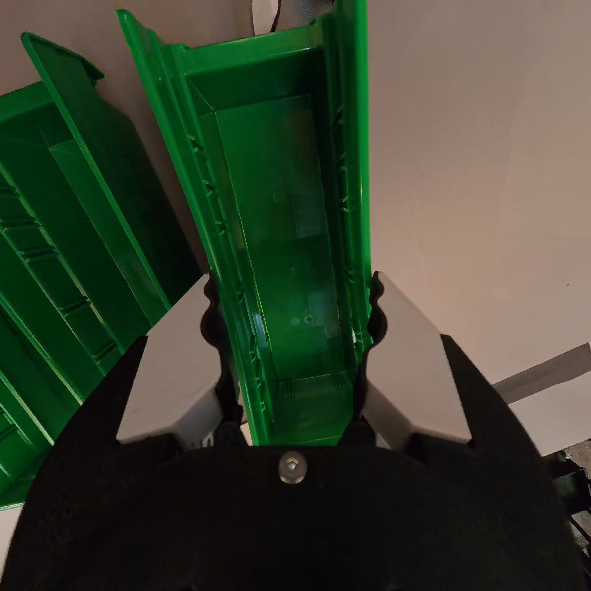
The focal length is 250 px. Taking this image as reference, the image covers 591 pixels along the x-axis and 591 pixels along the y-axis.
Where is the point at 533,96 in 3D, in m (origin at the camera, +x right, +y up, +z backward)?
(0.216, 0.181, -0.225)

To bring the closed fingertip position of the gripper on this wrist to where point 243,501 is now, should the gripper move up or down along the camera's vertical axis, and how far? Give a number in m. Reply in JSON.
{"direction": "down", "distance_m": 0.052}

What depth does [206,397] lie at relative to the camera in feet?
0.218

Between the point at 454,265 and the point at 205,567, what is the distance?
0.316 m

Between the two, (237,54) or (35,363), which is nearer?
(237,54)

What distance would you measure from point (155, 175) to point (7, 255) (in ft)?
0.407

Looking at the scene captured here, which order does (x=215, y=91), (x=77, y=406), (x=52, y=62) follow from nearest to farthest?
(x=52, y=62) → (x=215, y=91) → (x=77, y=406)

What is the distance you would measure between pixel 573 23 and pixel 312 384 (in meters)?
0.393

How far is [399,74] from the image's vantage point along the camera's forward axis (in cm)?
21.5

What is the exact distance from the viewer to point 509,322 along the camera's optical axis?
0.306 metres

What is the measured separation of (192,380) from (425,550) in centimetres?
6.1

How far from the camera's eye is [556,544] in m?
0.043

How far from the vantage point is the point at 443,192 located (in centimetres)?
25.0

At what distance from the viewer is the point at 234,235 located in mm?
195

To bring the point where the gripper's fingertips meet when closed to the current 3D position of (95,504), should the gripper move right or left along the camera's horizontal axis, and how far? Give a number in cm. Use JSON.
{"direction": "left", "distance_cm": 3.9}

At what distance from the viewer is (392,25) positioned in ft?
0.668

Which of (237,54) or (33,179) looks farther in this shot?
(33,179)

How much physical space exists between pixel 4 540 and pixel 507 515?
2.356 feet

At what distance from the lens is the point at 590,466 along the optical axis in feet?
4.699

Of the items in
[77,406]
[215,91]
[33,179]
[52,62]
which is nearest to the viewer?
[52,62]

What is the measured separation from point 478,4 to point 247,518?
0.354 meters

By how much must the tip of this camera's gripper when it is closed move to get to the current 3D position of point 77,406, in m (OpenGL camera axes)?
(-0.210, -0.122, -0.085)

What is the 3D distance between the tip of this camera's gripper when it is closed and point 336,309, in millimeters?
110

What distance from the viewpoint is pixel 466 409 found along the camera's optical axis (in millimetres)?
64

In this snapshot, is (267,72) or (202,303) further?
(267,72)

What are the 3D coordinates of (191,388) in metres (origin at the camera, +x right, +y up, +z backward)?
(-0.029, -0.026, -0.069)

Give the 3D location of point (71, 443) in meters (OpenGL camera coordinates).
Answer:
(-0.051, -0.034, -0.056)
